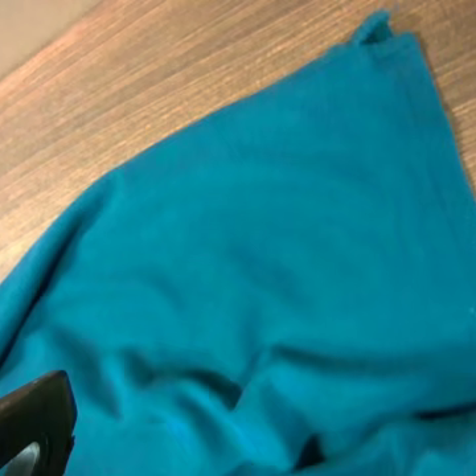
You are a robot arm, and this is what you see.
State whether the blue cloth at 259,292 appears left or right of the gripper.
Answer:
Left.
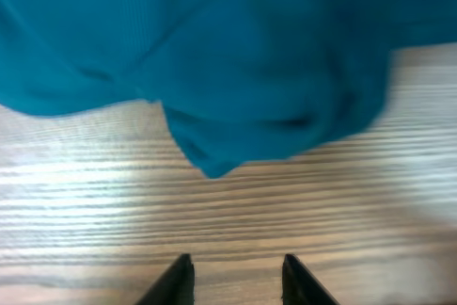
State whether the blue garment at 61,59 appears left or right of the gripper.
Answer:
Left.
